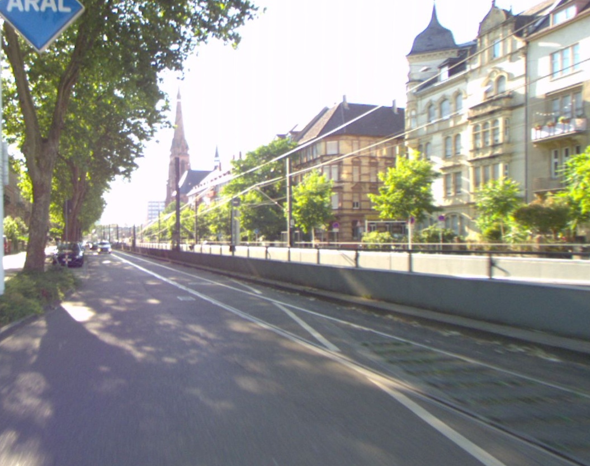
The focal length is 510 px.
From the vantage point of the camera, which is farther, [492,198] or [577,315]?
[492,198]

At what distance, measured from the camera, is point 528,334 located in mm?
8374

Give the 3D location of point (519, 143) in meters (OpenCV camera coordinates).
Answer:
(15.70, -6.72, 45.87)

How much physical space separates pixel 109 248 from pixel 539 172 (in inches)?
1637

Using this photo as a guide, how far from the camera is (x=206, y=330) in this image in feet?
30.4

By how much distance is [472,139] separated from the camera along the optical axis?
4887cm

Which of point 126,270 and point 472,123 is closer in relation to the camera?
point 126,270

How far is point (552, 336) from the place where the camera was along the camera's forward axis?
802 centimetres

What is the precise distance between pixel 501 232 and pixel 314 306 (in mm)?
30351

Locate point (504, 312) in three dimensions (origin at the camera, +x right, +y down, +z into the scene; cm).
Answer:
(284, 118, 876)

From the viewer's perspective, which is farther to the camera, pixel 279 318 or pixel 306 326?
pixel 279 318

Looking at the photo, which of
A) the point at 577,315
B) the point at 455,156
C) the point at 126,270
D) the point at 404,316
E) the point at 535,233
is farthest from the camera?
the point at 455,156

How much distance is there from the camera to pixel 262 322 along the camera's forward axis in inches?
401

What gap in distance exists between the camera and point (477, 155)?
159 ft

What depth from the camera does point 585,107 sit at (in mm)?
41302

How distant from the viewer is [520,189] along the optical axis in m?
45.8

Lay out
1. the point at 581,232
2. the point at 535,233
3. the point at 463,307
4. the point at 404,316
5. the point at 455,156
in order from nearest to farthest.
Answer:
the point at 463,307 < the point at 404,316 < the point at 581,232 < the point at 535,233 < the point at 455,156

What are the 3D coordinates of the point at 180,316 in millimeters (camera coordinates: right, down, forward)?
(-2558, 1832, 10883)

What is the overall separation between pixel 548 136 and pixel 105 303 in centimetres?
3780

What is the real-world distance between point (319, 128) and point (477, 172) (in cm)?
3612

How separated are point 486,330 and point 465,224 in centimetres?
4417

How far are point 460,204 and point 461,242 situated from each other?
9700mm

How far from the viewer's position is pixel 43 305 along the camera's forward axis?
10775 mm
